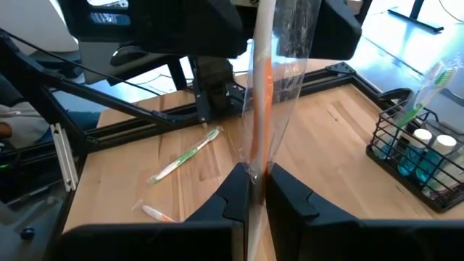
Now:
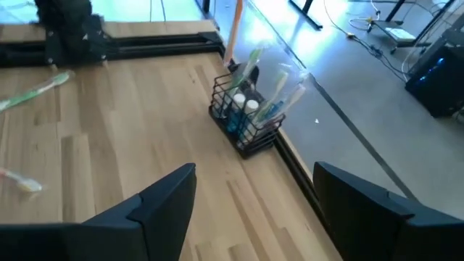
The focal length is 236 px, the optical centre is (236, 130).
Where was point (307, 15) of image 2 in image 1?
[417, 21]
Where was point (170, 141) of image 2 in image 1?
[331, 192]
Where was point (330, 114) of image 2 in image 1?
out of view
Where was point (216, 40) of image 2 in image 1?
[347, 70]
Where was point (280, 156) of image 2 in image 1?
out of view
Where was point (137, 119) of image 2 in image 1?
[289, 168]
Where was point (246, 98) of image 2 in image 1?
[433, 134]
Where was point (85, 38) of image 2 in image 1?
[227, 94]
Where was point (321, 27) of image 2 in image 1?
[441, 28]
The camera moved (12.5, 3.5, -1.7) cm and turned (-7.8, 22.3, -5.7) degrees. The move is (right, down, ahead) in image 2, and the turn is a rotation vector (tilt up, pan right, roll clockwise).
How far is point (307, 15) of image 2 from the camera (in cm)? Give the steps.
Match in image 1: (417, 21)
Lens distortion: small
Without the rotation = (417, 21) rotated by (7.8, -22.3, 5.7) degrees = (316, 17)
Parallax in x = 316 - 307 = 9 px, too small to triangulate
Depth ≈ 309.1 cm
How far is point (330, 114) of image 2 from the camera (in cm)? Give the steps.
Match in image 1: out of view, so can't triangulate
Depth ≈ 196.5 cm
